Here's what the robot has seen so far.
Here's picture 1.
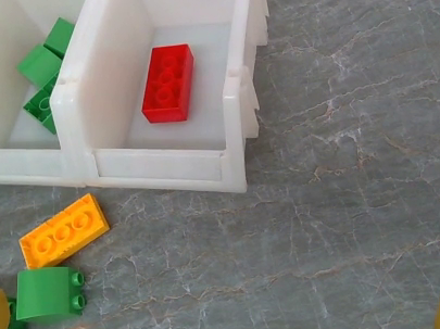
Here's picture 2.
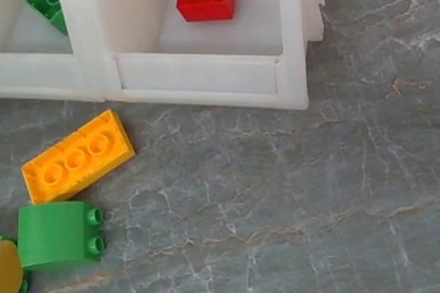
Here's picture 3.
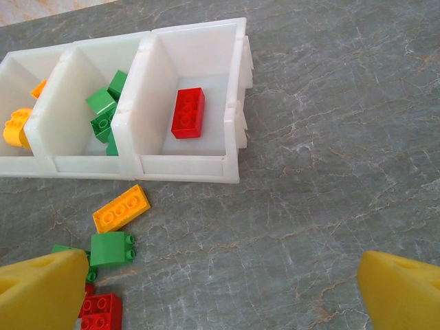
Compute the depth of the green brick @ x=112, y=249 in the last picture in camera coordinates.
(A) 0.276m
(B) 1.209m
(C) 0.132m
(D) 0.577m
A
